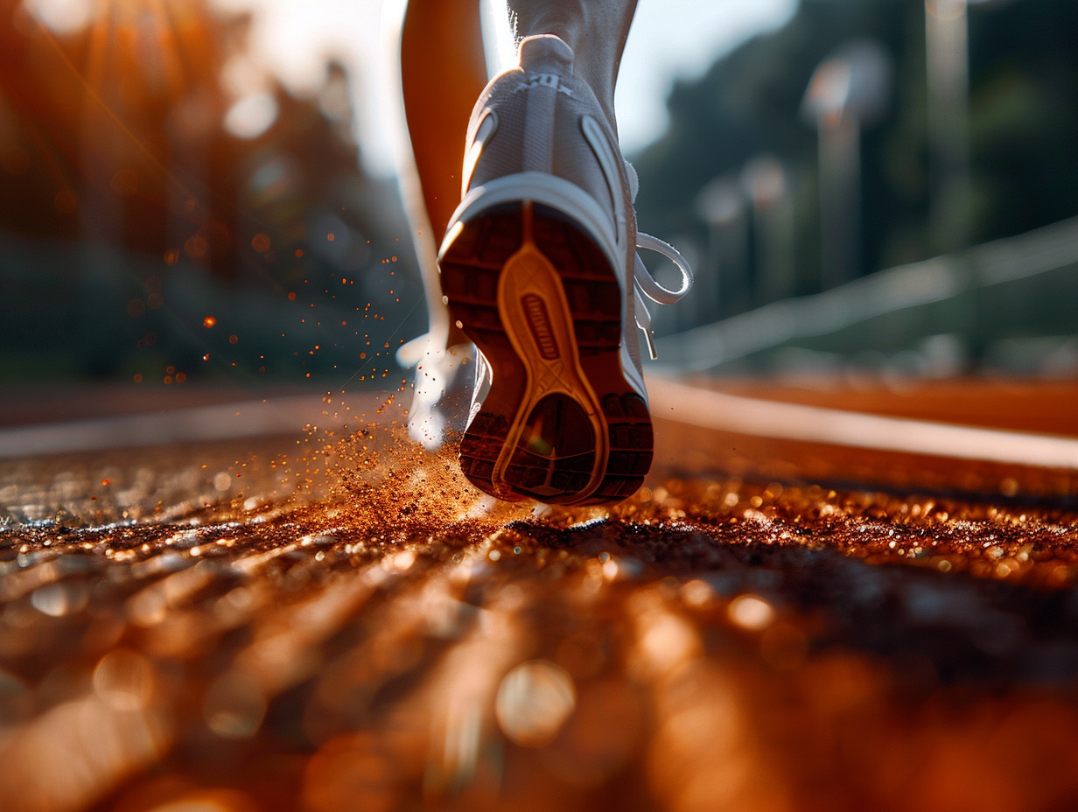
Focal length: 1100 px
**Question:** What would you say the width of the white running shoe at <552, 290> is? Tell me briefly.
**Answer:** 12 cm or so.

